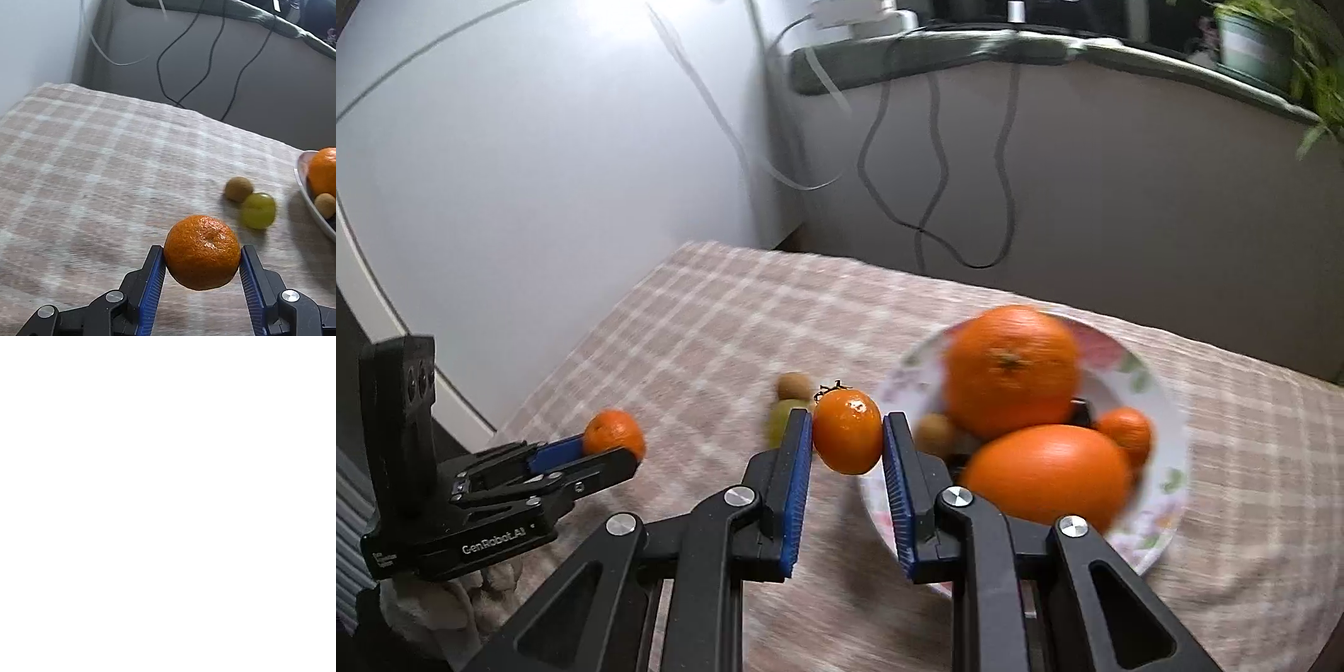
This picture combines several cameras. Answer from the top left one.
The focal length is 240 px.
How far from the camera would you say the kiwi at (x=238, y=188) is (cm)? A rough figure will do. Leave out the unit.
22
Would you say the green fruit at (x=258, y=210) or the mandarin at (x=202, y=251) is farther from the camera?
green fruit
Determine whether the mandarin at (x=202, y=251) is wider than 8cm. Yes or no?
No
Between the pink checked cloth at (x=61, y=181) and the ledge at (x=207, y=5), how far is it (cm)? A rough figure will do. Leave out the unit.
48
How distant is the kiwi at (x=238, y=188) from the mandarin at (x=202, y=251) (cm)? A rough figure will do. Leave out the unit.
13
